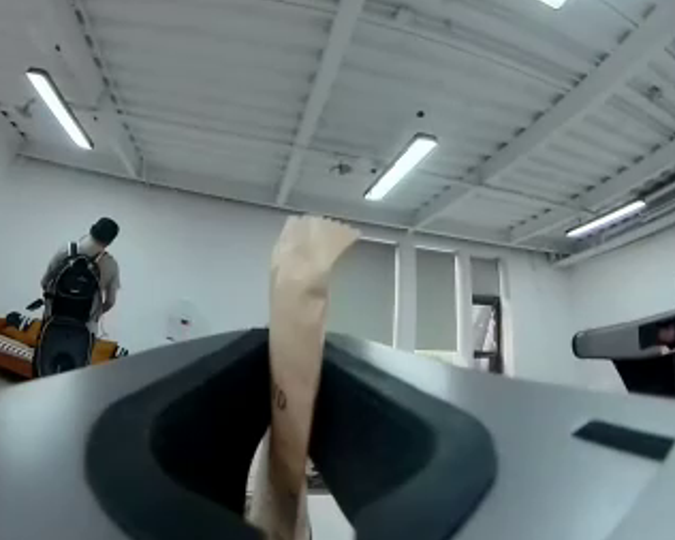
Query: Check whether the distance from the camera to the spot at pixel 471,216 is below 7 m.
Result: yes
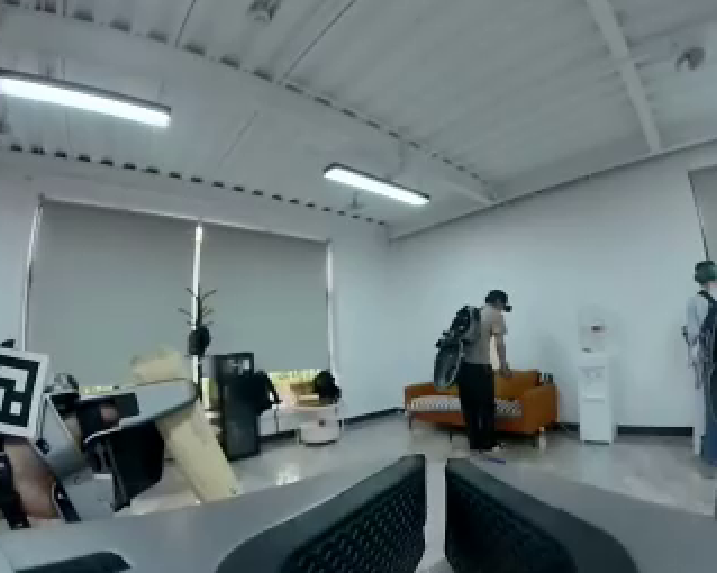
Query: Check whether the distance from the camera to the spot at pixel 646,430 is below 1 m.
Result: no
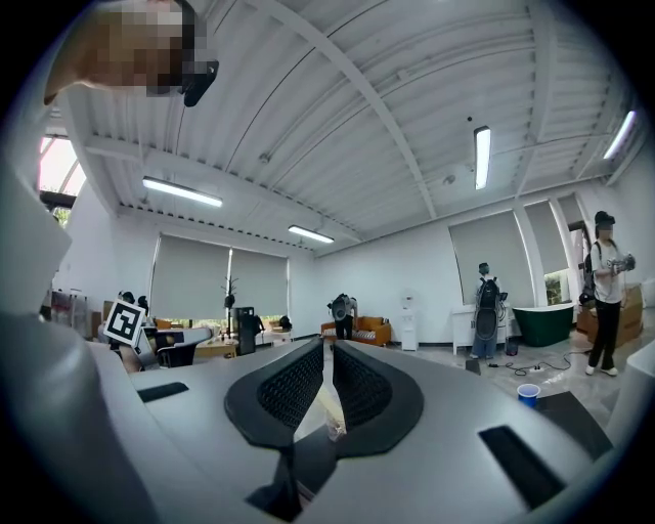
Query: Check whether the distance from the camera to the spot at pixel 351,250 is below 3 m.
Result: no
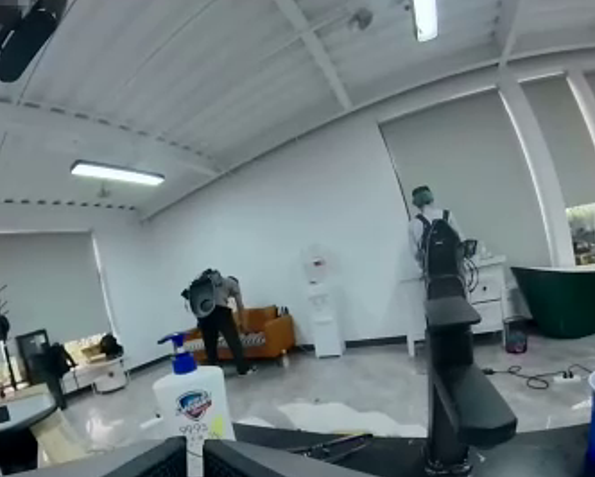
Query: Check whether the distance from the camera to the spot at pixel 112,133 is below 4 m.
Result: yes
